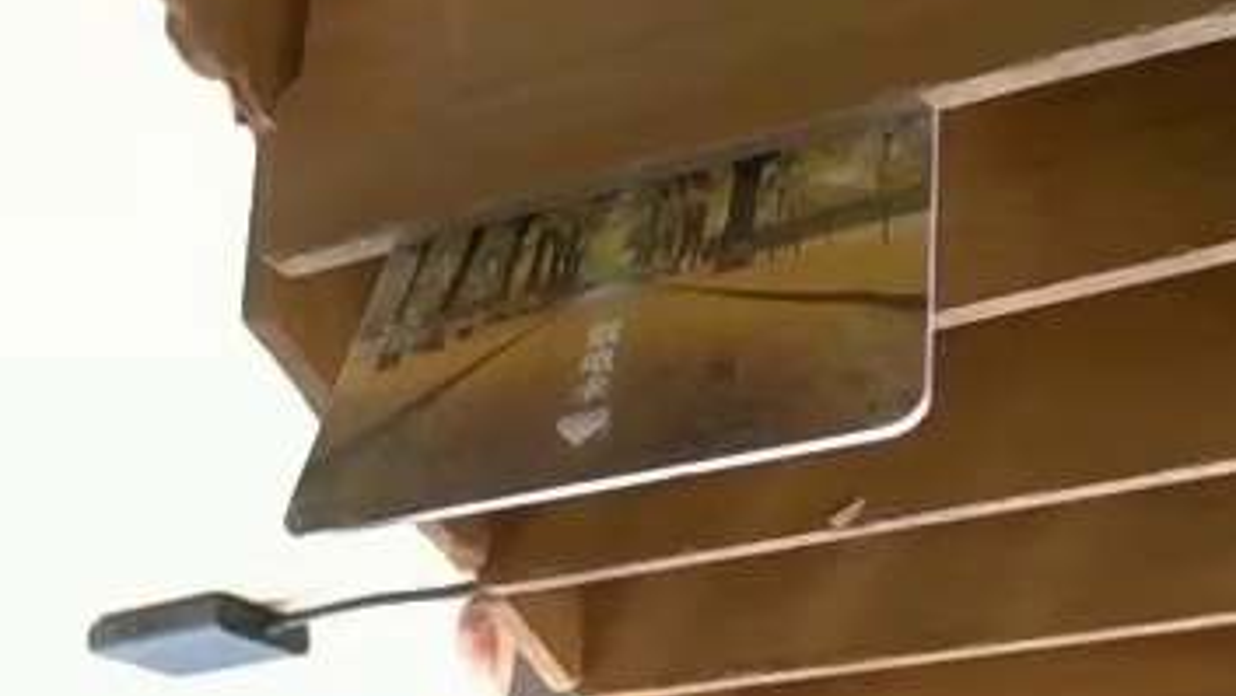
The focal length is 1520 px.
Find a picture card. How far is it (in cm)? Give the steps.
Pixel: (625, 313)
Opposite edges: (318, 397), (926, 262)
Size in the image = √((926 - 318)² + (397 - 262)²) = 623 px
Real size ≈ 5.7 cm
Depth = focal length × real size / size in the image = 1520 × 5.7 / 623 = 13.9 cm
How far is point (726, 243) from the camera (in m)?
0.132
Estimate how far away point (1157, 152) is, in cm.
14.5
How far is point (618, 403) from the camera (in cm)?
12.4
